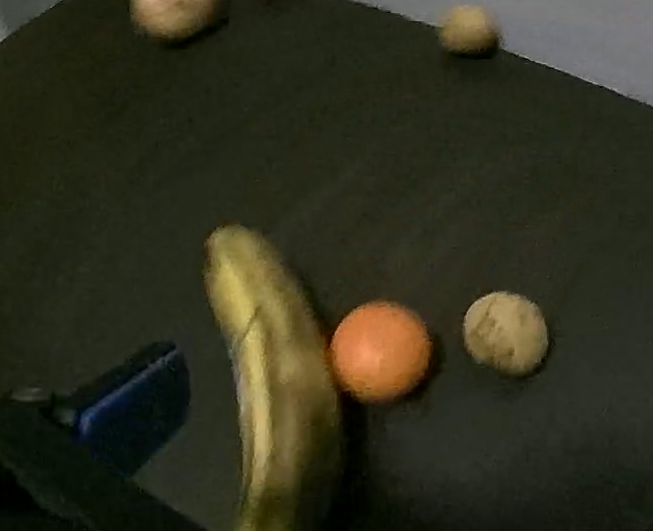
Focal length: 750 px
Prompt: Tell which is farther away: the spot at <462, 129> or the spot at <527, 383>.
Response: spot at <462, 129>

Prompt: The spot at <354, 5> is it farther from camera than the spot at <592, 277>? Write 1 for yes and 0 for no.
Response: 1

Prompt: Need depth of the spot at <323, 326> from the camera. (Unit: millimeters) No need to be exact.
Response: 305

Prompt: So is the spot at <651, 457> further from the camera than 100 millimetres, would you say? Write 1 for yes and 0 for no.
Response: 1

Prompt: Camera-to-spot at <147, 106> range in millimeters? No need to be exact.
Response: 429

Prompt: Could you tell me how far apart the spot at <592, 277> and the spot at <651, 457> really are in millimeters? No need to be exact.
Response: 84

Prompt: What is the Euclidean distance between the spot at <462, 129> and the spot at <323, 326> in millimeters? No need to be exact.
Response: 128

